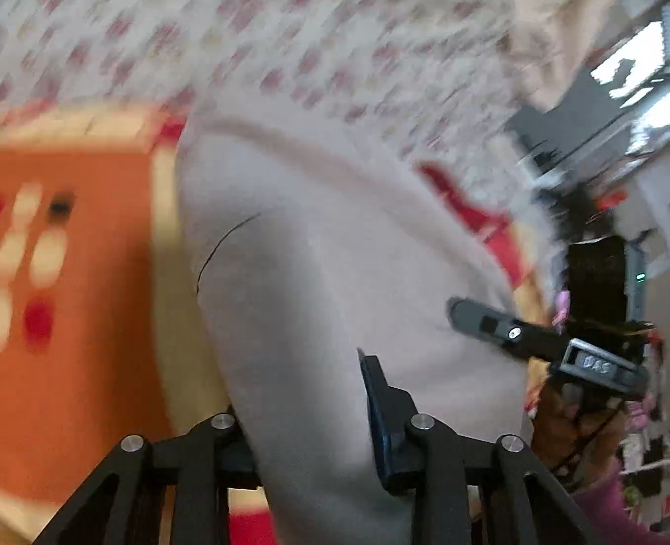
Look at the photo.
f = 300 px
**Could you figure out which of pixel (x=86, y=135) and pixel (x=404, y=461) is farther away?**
Pixel (x=86, y=135).

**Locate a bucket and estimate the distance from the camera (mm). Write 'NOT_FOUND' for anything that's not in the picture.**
NOT_FOUND

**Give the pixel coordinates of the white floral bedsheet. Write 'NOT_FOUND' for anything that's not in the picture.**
(x=235, y=43)

